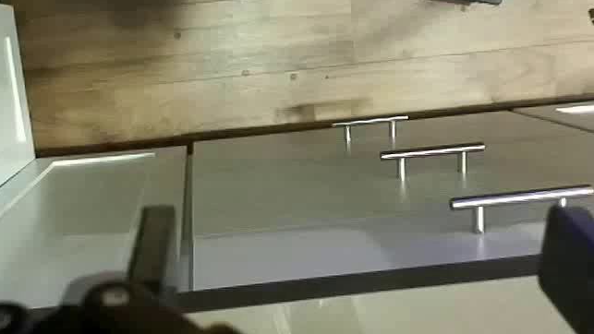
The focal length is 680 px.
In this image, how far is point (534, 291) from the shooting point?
0.512 m

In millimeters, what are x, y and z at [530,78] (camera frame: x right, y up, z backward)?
(497, 189, -1505)

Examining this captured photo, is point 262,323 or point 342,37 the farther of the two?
point 342,37

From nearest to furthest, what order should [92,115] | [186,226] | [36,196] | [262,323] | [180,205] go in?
[262,323] < [186,226] < [180,205] < [36,196] < [92,115]

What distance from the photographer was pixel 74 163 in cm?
120.0

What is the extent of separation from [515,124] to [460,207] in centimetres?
62.7

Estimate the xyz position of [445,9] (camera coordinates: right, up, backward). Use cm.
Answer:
(30.7, 32.9, -145.0)

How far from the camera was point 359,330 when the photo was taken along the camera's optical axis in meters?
0.497

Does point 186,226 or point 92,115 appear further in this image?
point 92,115

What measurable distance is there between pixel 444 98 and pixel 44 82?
2.767 ft

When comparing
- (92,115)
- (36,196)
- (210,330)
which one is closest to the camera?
(210,330)

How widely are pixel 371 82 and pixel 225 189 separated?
2.196 ft

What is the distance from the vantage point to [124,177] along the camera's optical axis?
103.6 centimetres

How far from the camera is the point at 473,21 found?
1462mm

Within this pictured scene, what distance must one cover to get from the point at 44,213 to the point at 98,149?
0.581 meters

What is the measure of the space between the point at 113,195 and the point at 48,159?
0.406m

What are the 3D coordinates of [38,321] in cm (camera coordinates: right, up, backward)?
(-4.4, -2.6, -11.2)

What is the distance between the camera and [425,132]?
3.939 ft

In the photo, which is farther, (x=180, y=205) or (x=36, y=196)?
(x=36, y=196)

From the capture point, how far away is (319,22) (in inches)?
55.80

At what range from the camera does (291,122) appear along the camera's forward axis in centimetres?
145.1

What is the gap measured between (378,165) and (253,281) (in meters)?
0.461

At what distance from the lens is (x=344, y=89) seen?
1454 millimetres
